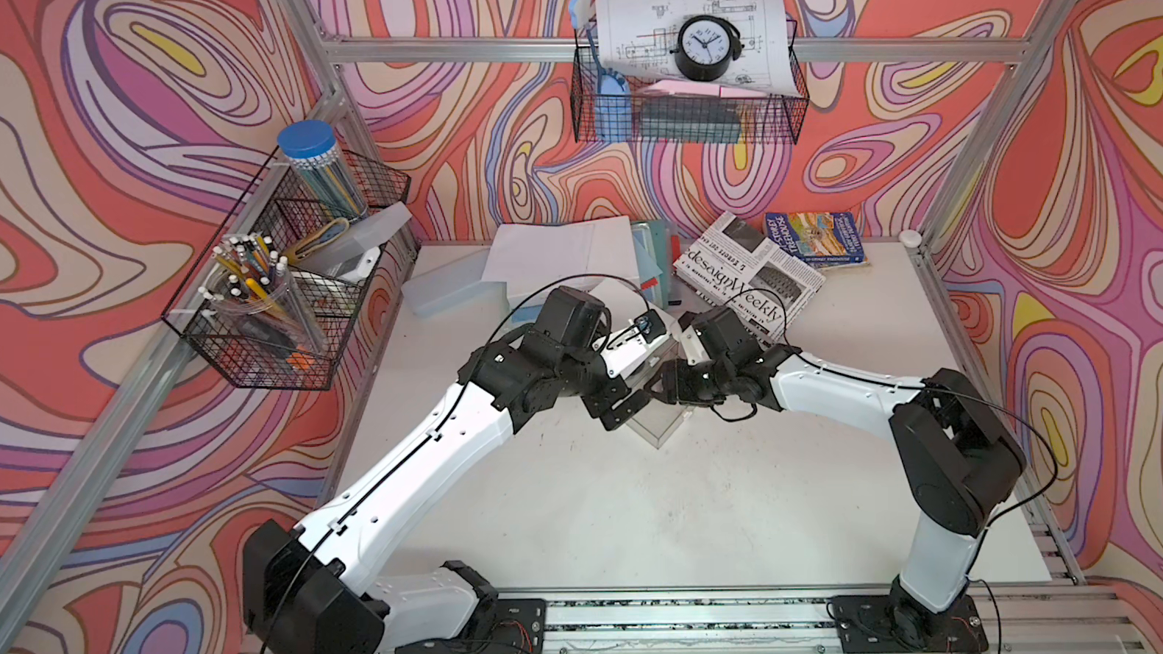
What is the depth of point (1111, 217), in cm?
76.4
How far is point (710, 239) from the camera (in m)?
1.114
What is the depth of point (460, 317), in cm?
110.9
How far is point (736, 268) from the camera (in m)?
1.086
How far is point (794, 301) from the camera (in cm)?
104.9
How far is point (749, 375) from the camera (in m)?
0.692
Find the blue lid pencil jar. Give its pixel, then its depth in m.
(310, 145), 0.703 m
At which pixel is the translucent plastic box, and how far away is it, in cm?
(444, 278), 116.1 cm
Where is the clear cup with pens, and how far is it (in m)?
(250, 280), 0.574 m
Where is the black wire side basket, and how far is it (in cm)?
(274, 300), 62.3 cm
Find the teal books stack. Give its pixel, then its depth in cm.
(659, 268), 111.5 cm
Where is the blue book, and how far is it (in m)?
(829, 238), 1.165 m
